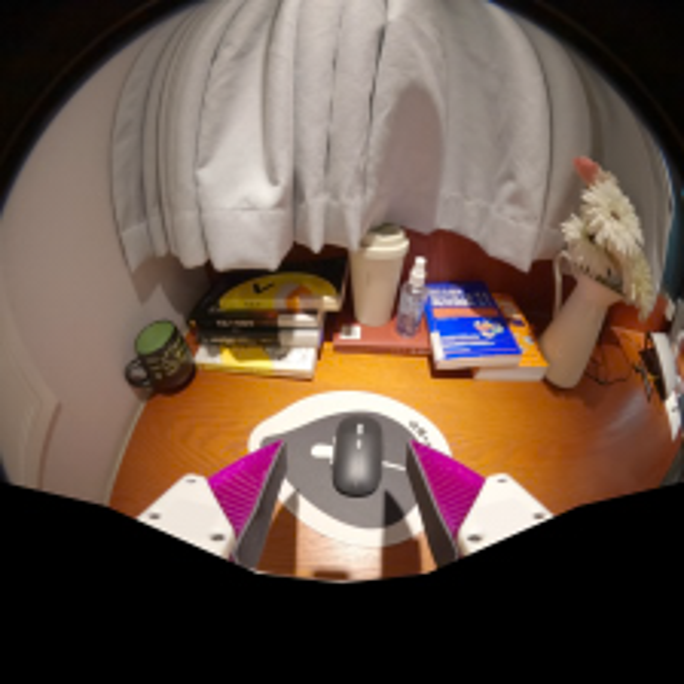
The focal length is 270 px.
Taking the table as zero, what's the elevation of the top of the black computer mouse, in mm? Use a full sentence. Measured up from the table, the highest point of the black computer mouse is at 37 millimetres.
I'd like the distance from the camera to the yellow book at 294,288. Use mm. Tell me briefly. The yellow book at 294,288 sits 432 millimetres from the camera.
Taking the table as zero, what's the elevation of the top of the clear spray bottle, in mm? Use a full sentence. The top of the clear spray bottle is 157 millimetres above the table.
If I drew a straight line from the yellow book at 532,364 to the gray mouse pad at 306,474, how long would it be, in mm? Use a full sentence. From the yellow book at 532,364 to the gray mouse pad at 306,474 it is 394 millimetres.
